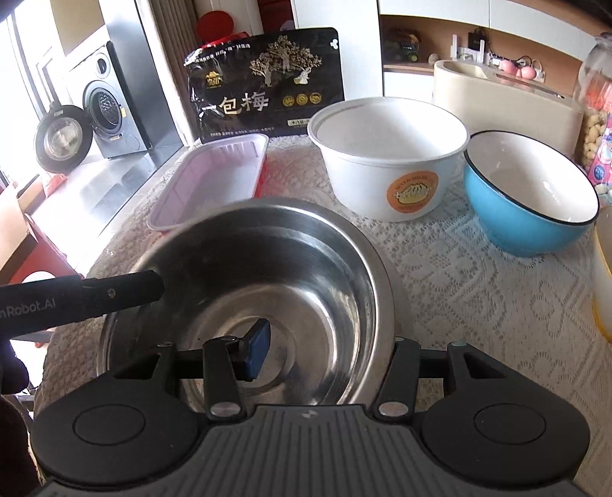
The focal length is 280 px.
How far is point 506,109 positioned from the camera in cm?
27.9

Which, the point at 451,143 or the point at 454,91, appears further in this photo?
the point at 454,91

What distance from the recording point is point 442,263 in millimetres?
222

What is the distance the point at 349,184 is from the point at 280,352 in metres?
0.150

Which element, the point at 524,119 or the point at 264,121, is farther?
the point at 264,121

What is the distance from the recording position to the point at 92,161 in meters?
1.831

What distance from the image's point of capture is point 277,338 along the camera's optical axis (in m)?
0.161

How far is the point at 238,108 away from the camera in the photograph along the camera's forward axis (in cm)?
37.7

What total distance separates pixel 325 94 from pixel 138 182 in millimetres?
1379

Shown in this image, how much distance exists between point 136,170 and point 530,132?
1820 millimetres

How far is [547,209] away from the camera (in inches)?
8.31

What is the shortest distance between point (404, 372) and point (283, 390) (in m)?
0.095

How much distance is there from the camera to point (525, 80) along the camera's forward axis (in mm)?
282

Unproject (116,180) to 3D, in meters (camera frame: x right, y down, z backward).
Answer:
(-1.199, -0.480, -1.425)

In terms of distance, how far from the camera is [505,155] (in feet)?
0.745

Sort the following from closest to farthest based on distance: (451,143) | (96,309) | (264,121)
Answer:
(96,309) < (451,143) < (264,121)

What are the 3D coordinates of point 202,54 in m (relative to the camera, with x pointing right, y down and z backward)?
(-0.161, -0.304, -0.322)

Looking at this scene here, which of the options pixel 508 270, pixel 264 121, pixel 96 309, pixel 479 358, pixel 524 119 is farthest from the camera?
pixel 264 121

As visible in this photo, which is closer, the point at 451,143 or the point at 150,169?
the point at 451,143

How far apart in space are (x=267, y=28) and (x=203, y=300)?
6.332 ft

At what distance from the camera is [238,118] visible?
388 mm

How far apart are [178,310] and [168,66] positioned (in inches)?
57.96

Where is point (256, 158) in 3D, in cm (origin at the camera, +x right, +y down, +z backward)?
(-7.4, -13.6, -37.0)
